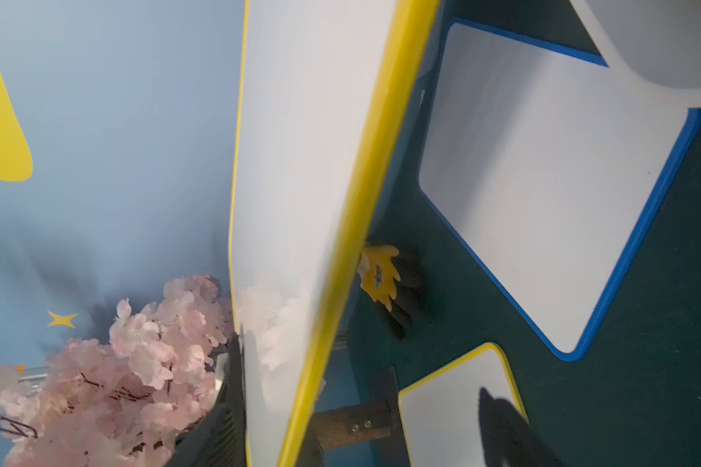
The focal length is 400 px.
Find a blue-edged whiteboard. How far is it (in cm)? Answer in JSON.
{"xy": [551, 153], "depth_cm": 32.7}
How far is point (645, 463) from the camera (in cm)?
25.8
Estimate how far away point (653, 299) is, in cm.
25.3
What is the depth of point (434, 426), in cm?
51.1
